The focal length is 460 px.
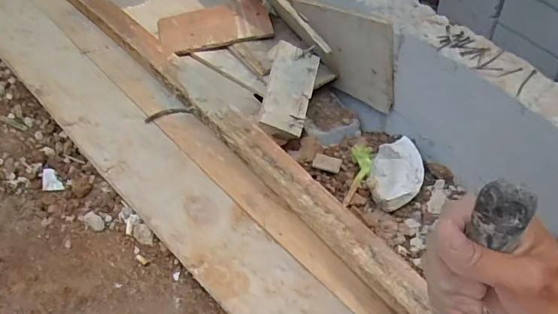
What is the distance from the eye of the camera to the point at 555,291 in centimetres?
27.8

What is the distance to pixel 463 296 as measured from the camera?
12.44 inches

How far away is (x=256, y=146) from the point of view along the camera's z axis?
0.850m

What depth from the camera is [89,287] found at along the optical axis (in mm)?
673

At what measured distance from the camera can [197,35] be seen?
1.069 m

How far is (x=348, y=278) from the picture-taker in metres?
0.767

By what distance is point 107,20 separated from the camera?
1040 millimetres

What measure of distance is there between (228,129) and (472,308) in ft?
2.025

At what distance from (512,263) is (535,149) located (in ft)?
1.858

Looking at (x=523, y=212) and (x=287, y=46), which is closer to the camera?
(x=523, y=212)

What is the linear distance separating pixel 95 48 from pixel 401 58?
67.8 cm

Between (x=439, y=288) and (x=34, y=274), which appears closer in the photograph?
(x=439, y=288)

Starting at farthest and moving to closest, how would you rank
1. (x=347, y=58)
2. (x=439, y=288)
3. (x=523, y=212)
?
(x=347, y=58)
(x=439, y=288)
(x=523, y=212)

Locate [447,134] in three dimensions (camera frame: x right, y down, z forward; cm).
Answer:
(33.6, -4.6, 90.8)

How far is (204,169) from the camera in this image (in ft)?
2.840

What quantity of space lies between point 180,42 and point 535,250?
934 mm

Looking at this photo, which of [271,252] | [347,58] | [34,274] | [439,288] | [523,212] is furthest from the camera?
[347,58]

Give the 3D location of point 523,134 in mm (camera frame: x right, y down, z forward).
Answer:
(405, -38, 757)

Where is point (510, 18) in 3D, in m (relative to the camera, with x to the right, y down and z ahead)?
(0.599, -0.359, 1.180)

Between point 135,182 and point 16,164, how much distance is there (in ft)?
0.726

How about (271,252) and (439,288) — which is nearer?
(439,288)

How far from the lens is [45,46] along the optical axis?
1000mm

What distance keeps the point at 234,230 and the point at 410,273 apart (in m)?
0.297
